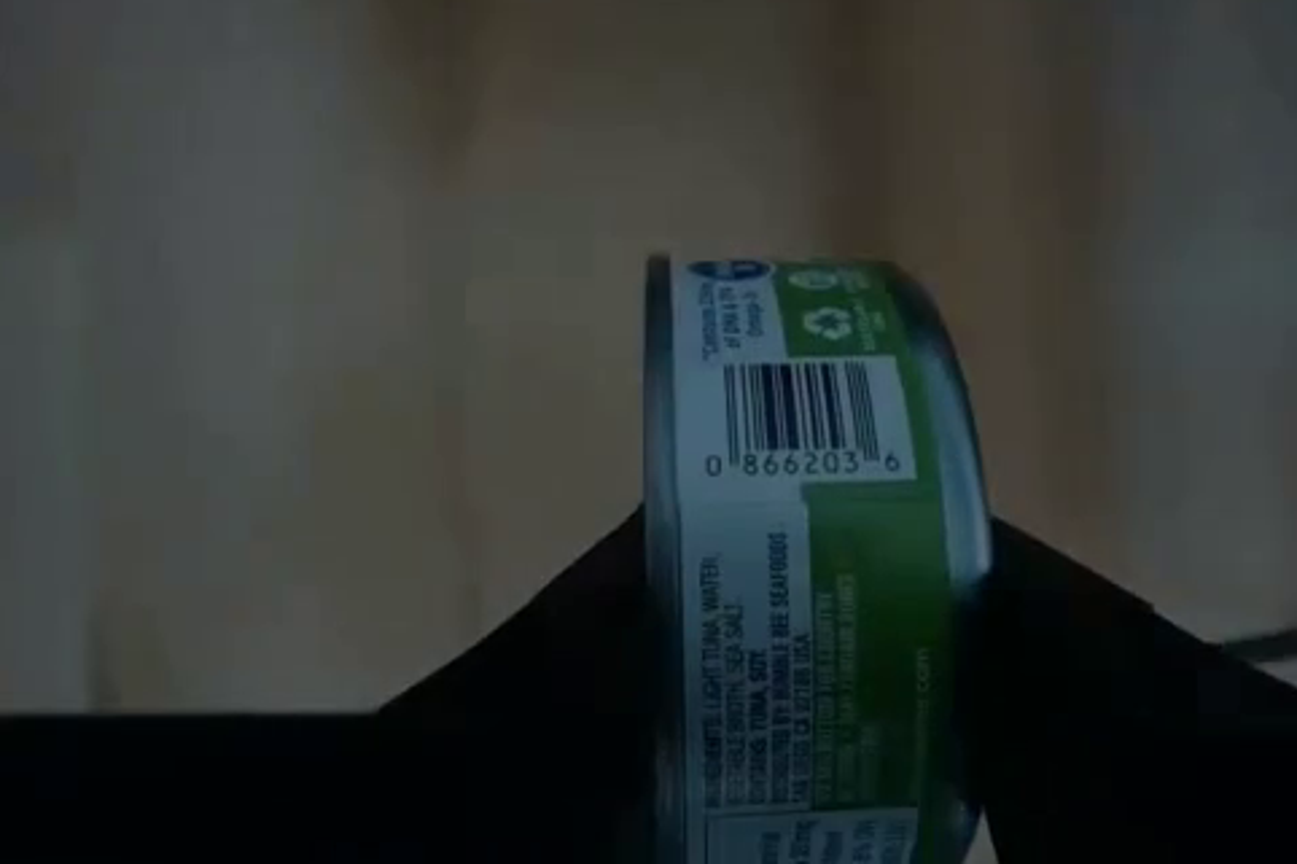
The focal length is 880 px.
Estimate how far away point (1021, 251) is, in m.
0.311
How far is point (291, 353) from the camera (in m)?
0.227
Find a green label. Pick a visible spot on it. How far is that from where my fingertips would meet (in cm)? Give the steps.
Where the fingertips would meet: at (813, 533), depth ≈ 10.9 cm
Green label: at (881, 623), depth ≈ 7.7 cm
Ahead = object depth - fingertip depth = 7.7 - 10.9 = -3.2 cm
Right of the fingertips ≈ 0.3 cm
Down from the fingertips ≈ 0.3 cm
Distance = √(ahead² + right² + down²) = √((-3.2)² + 0.3² + 0.3²) = 3.2 cm
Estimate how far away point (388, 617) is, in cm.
23.4
